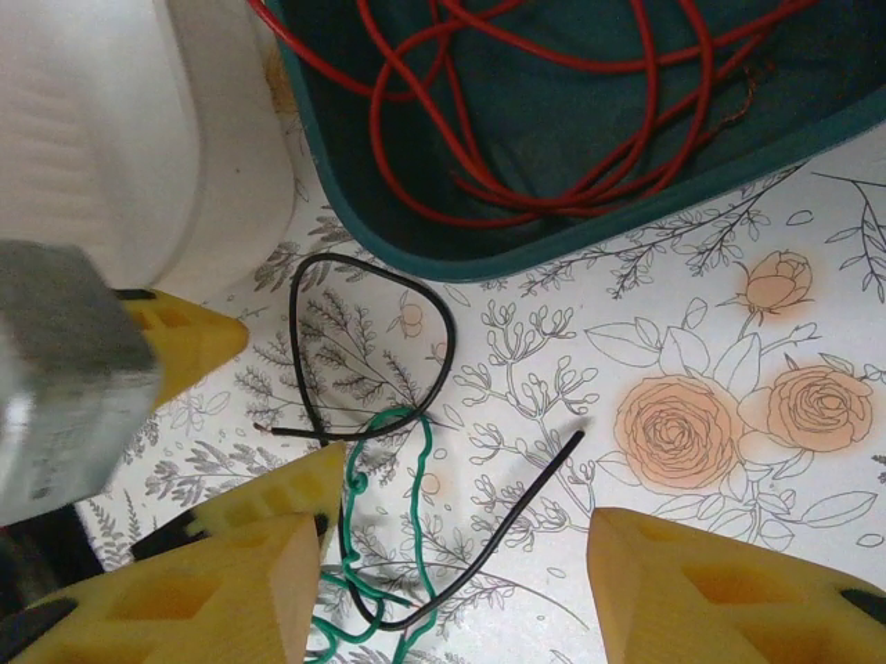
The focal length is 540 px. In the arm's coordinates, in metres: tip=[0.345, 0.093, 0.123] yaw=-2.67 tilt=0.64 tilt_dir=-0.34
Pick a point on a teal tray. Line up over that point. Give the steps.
Teal tray: pixel (555, 251)
Spot straight below the gripper: (592, 432)
Gap right in the image ≈ 0.007 m, ignoring height (the point only appears left of the landing spot because of the viewpoint)
Gap up in the image ≈ 0.054 m
Image right, in the arm's axes = (cos(yaw), sin(yaw)) = (cos(-2.67), sin(-2.67)) = (-0.891, -0.454)
Image up, in the arm's axes = (-sin(yaw), cos(yaw)) = (0.454, -0.891)
Move = gap right × image right + gap up × image up = 0.007 × (-0.891, -0.454) + 0.054 × (0.454, -0.891) = (0.018, -0.051) m
New position = tip + move = (0.345, 0.093) + (0.018, -0.051) = (0.363, 0.042) m
Length of the move = √(0.018² + (-0.051)²) = 0.054 m
Lined up before the move (within 0.02 m)? 0.054 ≥ 0.02, so no
